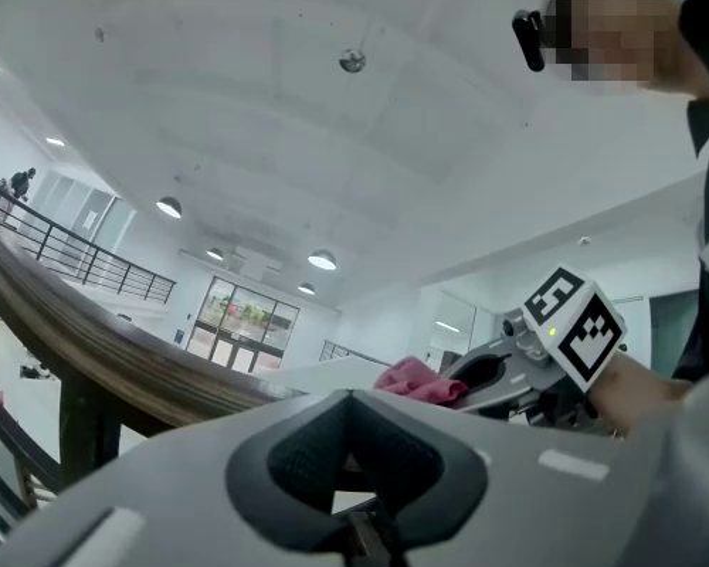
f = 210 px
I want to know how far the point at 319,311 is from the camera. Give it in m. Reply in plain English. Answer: Looks like 6.40 m.
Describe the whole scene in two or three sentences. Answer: A gripper with dark jaws is in the foreground of a bright, white-walled interior with a high ceiling and hanging lamps. To the right, a person whose face is pixelated has an arm near a second grey device that carries a white block with black square markers, and a crumpled pinkish-red item lies beside it. In the background are glass doors and an upper level with a railing.
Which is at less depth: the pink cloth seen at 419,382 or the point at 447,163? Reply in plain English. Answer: The closer one is the pink cloth seen at 419,382.
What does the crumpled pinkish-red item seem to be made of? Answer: It seems to be made of soft fabric.
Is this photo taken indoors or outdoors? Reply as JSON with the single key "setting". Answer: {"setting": "indoors"}
